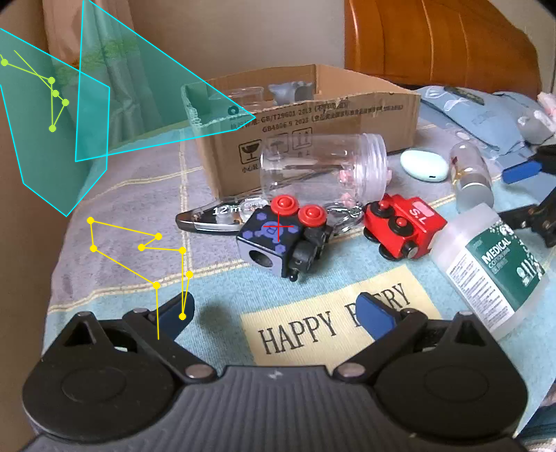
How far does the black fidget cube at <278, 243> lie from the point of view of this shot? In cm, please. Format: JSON {"answer_cm": 14.9}
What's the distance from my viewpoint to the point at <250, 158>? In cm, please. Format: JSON {"answer_cm": 20.2}
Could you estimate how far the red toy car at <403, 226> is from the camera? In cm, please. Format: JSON {"answer_cm": 15.1}
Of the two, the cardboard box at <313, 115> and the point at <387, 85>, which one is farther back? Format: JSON {"answer": "point at <387, 85>"}
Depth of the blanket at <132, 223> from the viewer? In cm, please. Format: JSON {"answer_cm": 20.8}
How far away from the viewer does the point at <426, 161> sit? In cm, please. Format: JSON {"answer_cm": 22.3}
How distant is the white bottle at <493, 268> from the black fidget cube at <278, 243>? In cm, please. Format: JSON {"answer_cm": 12.9}
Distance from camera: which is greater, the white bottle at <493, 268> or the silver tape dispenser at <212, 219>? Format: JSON {"answer": "silver tape dispenser"}
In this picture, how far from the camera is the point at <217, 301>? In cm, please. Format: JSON {"answer_cm": 15.2}
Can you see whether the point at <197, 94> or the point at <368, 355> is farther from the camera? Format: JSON {"answer": "point at <197, 94>"}
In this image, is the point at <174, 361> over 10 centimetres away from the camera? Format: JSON {"answer": false}
